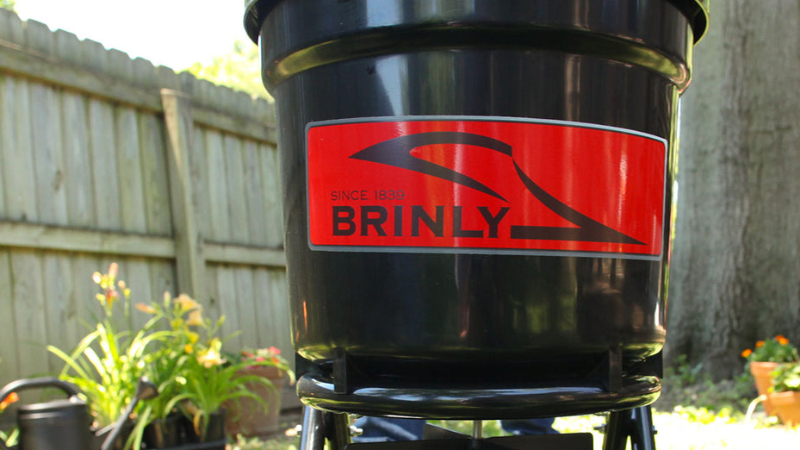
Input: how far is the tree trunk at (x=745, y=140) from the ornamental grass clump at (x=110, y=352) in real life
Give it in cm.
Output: about 207.8 cm
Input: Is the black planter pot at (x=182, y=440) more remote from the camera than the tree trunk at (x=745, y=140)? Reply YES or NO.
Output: NO
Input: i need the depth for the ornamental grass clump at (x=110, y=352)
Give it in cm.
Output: about 292.9 cm
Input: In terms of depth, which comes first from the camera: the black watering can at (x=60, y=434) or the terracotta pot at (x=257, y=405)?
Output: the black watering can
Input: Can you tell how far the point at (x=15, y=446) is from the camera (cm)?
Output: about 274.7 cm
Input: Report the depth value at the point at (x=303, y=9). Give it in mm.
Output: about 1419 mm
